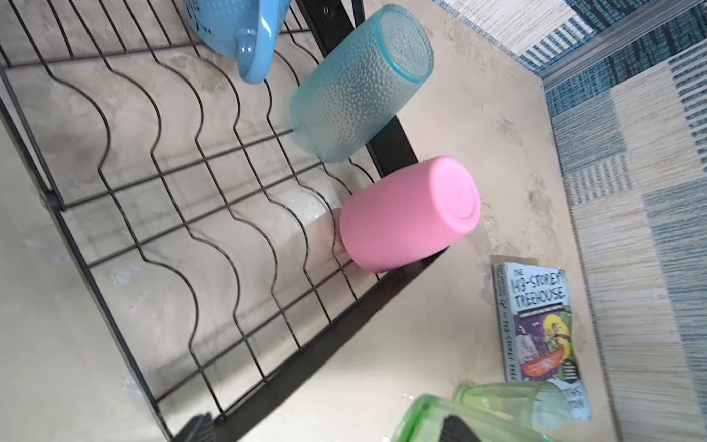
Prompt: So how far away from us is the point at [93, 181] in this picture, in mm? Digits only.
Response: 218

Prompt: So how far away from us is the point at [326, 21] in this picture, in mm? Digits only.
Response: 366

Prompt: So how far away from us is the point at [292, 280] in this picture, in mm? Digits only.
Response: 292

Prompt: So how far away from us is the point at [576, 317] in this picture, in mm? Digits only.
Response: 612

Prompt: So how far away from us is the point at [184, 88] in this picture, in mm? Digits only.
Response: 274

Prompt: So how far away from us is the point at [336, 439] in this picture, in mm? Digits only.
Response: 285

